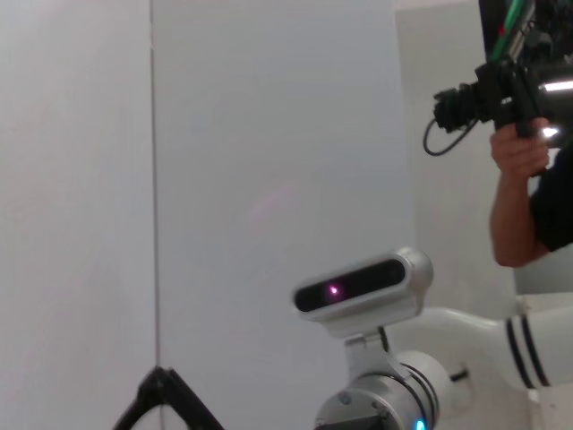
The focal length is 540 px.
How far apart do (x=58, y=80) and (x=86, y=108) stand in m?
0.061

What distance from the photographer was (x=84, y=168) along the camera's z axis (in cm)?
66.8

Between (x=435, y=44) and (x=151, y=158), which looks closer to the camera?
(x=151, y=158)

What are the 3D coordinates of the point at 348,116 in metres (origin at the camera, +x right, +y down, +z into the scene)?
(0.106, -0.156, 0.849)

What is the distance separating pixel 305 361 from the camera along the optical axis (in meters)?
0.800

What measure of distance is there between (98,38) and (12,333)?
40.7 cm

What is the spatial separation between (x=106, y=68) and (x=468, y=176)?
2.971 ft

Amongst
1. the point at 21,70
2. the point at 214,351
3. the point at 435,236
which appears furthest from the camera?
the point at 435,236

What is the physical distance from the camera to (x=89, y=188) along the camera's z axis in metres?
0.676

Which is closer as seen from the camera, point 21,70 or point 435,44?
point 21,70

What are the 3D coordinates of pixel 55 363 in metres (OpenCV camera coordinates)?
(-0.235, 0.153, 0.577)

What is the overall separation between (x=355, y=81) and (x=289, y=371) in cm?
45.4

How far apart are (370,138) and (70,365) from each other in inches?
20.61

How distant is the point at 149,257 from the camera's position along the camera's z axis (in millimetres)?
825

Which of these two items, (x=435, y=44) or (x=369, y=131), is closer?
(x=369, y=131)

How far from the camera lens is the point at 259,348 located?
0.809 meters

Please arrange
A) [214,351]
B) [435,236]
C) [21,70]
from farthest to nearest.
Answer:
[435,236]
[214,351]
[21,70]

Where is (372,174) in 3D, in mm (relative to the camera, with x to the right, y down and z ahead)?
(141, -66, 834)

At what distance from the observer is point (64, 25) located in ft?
2.135

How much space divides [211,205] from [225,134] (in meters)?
0.115

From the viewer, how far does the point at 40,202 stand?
0.574 meters

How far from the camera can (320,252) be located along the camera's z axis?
82.4 cm

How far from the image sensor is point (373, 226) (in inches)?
32.43
